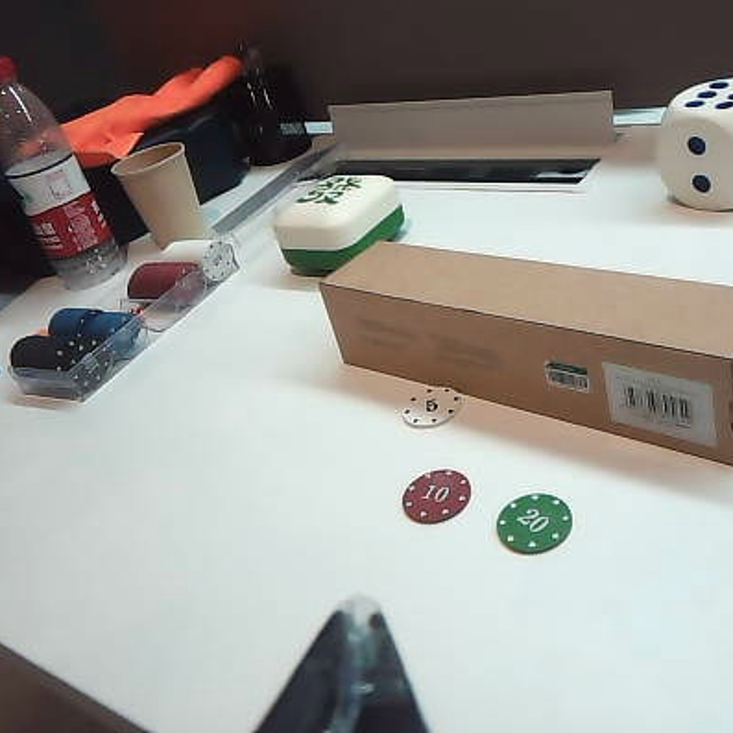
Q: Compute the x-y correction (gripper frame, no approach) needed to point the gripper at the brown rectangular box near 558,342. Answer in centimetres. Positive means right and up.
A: [+7.0, -18.6]
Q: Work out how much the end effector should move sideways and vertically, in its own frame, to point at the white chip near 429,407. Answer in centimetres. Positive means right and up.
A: [-0.2, -26.2]
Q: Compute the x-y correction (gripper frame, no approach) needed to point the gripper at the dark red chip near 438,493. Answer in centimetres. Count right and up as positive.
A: [+0.5, -25.8]
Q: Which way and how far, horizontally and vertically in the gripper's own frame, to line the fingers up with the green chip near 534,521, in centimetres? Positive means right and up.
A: [+5.4, -24.4]
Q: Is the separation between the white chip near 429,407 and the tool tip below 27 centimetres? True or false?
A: False.
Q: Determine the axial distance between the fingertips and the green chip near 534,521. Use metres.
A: 0.241
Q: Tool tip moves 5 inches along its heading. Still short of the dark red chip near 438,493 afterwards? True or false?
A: True.
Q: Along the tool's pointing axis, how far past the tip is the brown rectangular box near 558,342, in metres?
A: 0.317
